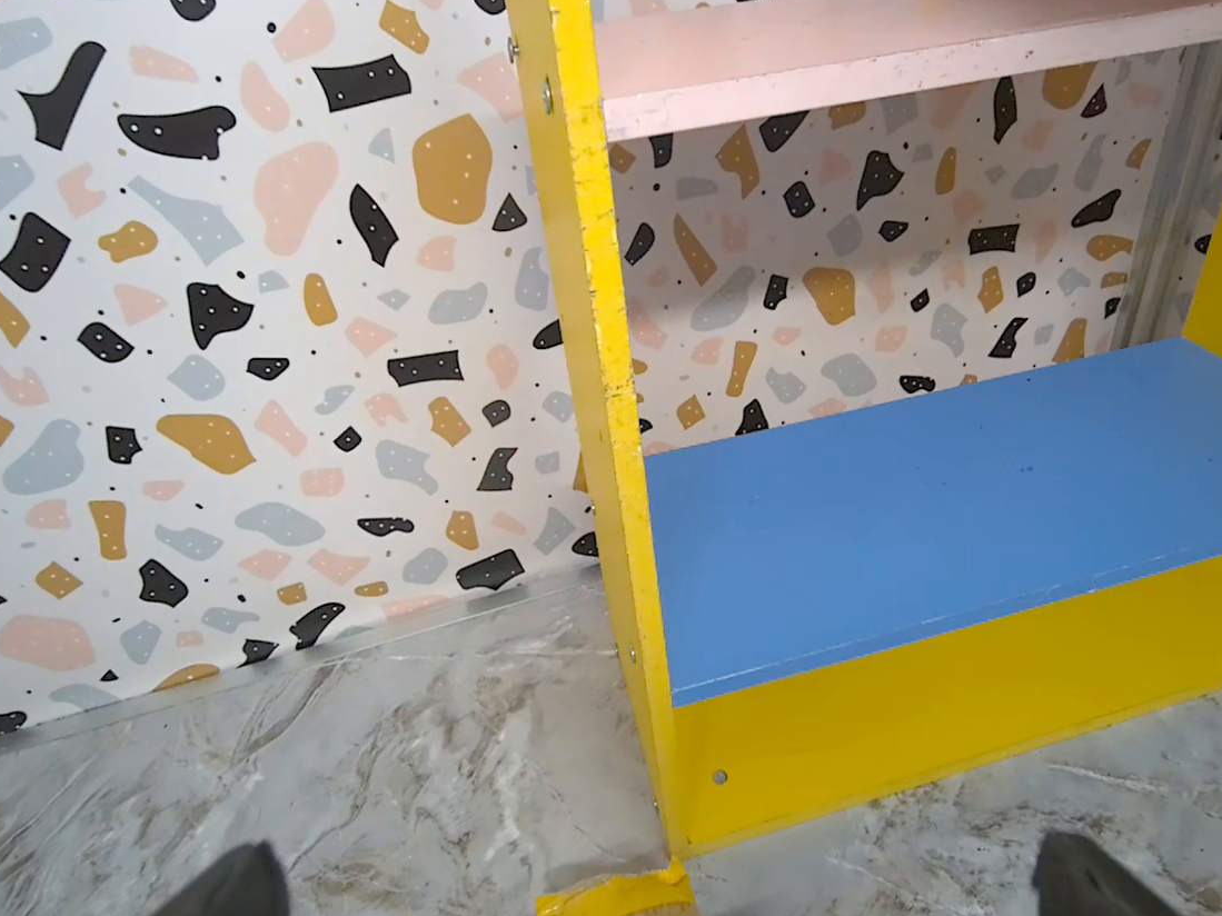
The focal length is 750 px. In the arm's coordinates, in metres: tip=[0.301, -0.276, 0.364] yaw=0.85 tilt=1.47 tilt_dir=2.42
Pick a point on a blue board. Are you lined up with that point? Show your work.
Blue board: pixel (997, 503)
Going straight down, the gripper lands: below the picture
Error right in the picture ≈ 0.202 m
Error up in the picture ≈ 0.329 m
Picture right, in the arm's axes = (cos(yaw), sin(yaw)) = (cos(0.85), sin(0.85)) = (0.660, 0.751)
Picture up, in the arm's axes = (-sin(yaw), cos(yaw)) = (-0.751, 0.660)
Move = error right · picture right + error up · picture up = 0.202 · (0.660, 0.751) + 0.329 · (-0.751, 0.660) = (-0.114, 0.369) m
Goal = tip + move = (0.301, -0.276) + (-0.114, 0.369) = (0.187, 0.093) m
Length of the move = √((-0.114)² + 0.369²) = 0.386 m
Lined up (within 0.02 m)? 0.386 ≥ 0.02, so no
